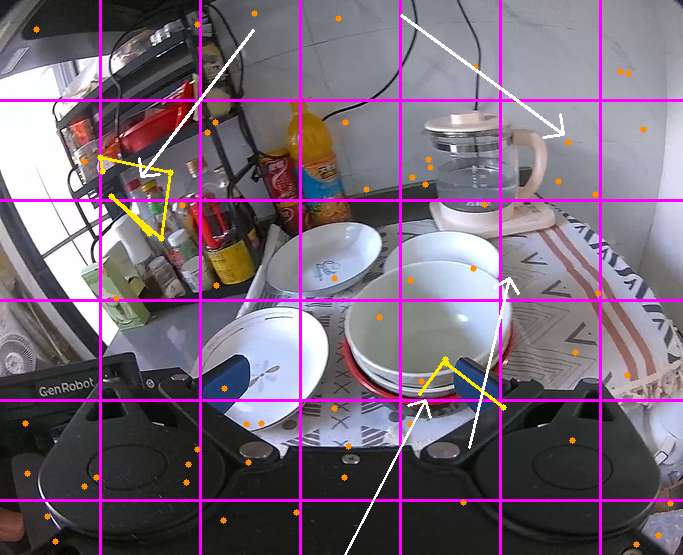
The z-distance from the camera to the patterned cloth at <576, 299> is 36.6 cm.
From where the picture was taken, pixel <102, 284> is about 51.8 cm away.
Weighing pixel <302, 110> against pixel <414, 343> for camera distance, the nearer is pixel <414, 343>.
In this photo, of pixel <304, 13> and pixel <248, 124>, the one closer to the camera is pixel <304, 13>.
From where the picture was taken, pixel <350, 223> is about 60.7 cm away.
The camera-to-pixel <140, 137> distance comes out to 41.9 cm.
